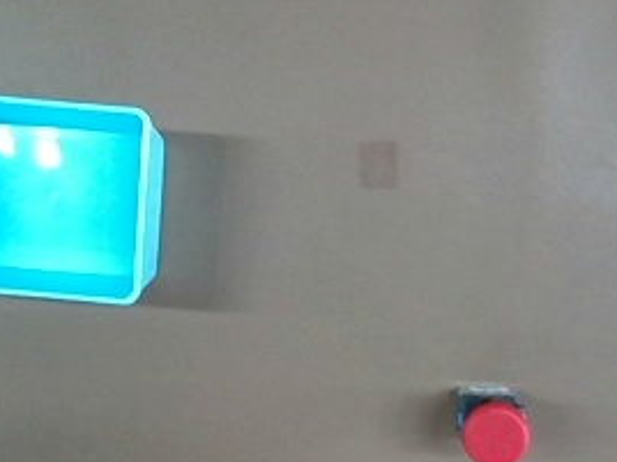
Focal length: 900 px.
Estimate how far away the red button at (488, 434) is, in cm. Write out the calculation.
Physical size ≈ 3.8 cm
Opposite edges: (463, 434), (530, 434)
Apparent size = 530 - 463 = 67 px
Distance from the camera = focal length × physical size / apparent size = 900 × 3.8 / 67 = 51.0 cm
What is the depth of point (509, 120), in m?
0.56
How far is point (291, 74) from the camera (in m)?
0.55
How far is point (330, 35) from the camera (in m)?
0.55
